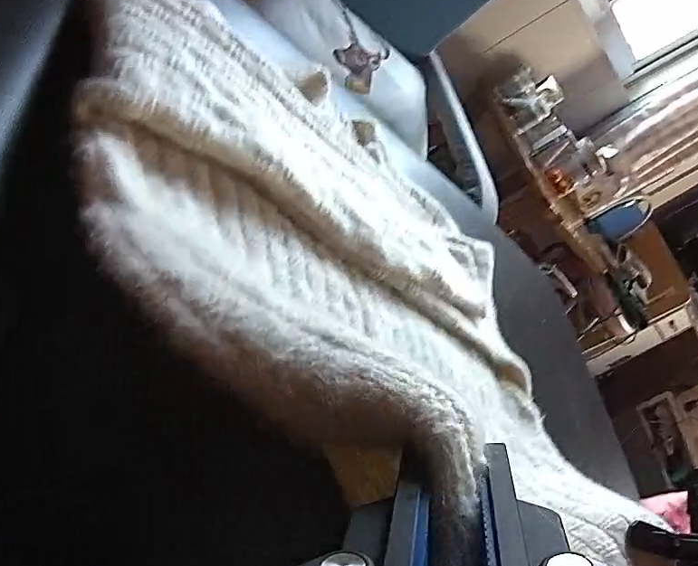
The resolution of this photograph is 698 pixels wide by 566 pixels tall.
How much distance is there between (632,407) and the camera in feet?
8.588

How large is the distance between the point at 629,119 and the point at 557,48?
1.233 ft

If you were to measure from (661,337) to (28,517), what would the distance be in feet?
8.768

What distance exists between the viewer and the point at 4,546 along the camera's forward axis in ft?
0.446

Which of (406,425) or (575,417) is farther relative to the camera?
(575,417)

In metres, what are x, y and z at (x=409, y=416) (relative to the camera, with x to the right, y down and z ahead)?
(0.013, 0.030, 0.121)

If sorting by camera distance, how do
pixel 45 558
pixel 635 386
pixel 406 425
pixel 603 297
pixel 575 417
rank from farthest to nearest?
pixel 635 386, pixel 603 297, pixel 575 417, pixel 45 558, pixel 406 425

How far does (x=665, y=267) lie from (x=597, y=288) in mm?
577

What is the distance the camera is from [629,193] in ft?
5.871

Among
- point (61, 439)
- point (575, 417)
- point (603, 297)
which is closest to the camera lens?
point (61, 439)

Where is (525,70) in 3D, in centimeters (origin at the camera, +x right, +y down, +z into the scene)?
(49.5, -63.2, 149.2)

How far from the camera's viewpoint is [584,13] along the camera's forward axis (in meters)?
1.440

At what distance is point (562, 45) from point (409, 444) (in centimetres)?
172.0

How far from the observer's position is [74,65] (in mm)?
272

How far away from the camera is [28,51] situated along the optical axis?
246 mm

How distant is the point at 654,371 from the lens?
2634 mm

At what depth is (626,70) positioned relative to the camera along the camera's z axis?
5.510 ft

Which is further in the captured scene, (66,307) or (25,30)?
(25,30)

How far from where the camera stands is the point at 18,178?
0.698 ft

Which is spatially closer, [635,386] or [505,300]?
[505,300]

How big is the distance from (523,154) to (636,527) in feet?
3.884

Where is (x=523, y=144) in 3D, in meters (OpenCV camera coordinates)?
(0.474, -0.391, 1.461)
